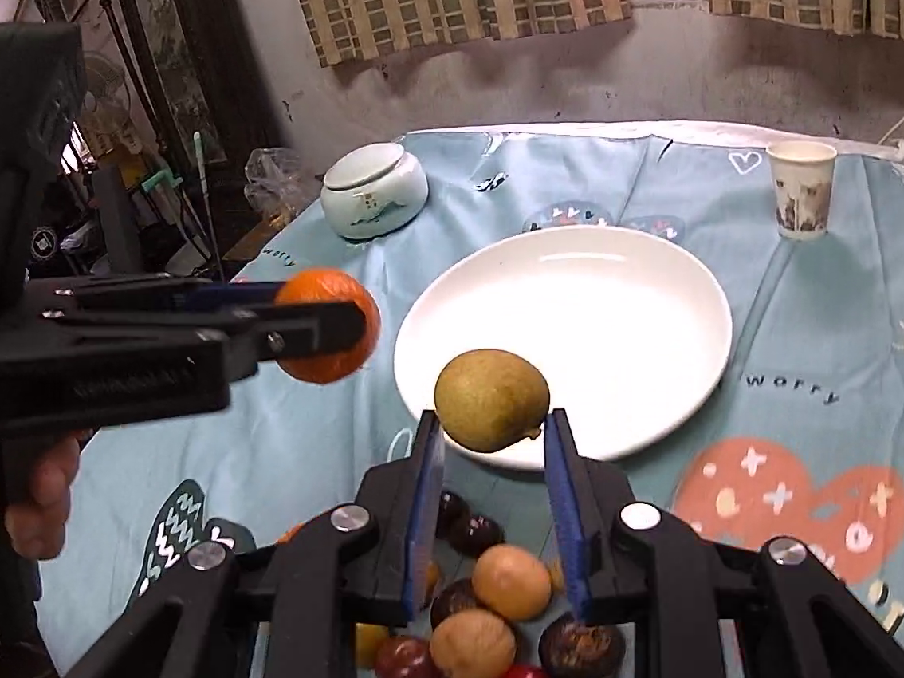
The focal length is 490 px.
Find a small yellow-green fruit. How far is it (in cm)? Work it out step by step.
Position in the image: (492, 399)
Opposite edges: (440, 417), (544, 378)
Apparent size = sqrt((544 - 440)**2 + (417 - 378)**2) = 111 px
True size ~ 2.7 cm
Depth = focal length * true size / apparent size = 490 * 2.7 / 111 = 11.9 cm
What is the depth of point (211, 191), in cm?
161.1
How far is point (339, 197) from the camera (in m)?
0.554
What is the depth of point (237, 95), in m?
1.402
